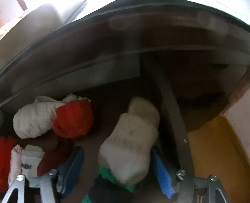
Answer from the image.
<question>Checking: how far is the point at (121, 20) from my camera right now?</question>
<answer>Roughly 7.9 cm</answer>
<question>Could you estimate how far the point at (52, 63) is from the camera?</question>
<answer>Roughly 10.5 cm</answer>
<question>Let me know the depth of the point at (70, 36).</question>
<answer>Roughly 8.3 cm</answer>
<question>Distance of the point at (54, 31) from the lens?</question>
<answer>Roughly 7.5 cm</answer>
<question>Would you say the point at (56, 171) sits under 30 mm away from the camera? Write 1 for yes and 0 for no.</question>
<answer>0</answer>
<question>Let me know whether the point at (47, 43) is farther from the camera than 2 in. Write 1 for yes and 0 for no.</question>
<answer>1</answer>
